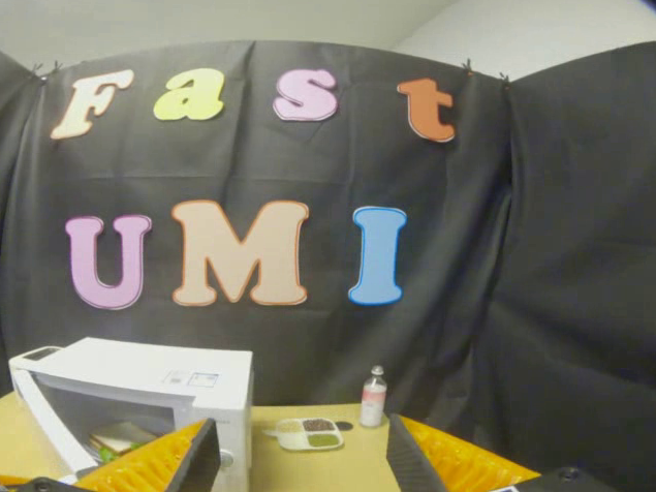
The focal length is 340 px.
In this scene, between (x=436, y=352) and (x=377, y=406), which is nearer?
(x=377, y=406)

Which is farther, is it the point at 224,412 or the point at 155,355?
the point at 155,355

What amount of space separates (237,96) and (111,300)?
77.5 cm

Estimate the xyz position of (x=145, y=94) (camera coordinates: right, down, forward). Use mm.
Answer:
(-558, -574, 835)

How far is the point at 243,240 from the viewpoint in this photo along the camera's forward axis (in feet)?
2.85

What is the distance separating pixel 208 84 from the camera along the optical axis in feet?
2.91

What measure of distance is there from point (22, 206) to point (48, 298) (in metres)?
0.35

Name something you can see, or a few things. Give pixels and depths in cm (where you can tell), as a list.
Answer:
- sandwich [116, 439]: 45.6 cm
- divided dish [307, 433]: 68.0 cm
- microwave [162, 380]: 46.9 cm
- slanted door [49, 422]

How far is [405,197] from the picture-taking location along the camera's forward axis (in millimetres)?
943

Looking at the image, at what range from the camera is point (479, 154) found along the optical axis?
95.1cm

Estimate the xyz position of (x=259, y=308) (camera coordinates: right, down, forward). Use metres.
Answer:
(-0.184, 0.191, 0.866)

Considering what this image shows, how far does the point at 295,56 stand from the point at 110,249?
909 mm

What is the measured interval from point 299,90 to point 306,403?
3.554 feet

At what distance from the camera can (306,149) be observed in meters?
0.91

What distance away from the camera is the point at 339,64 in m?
0.95

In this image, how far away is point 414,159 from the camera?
954 mm

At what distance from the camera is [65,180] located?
75.1 centimetres

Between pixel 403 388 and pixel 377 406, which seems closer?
pixel 377 406
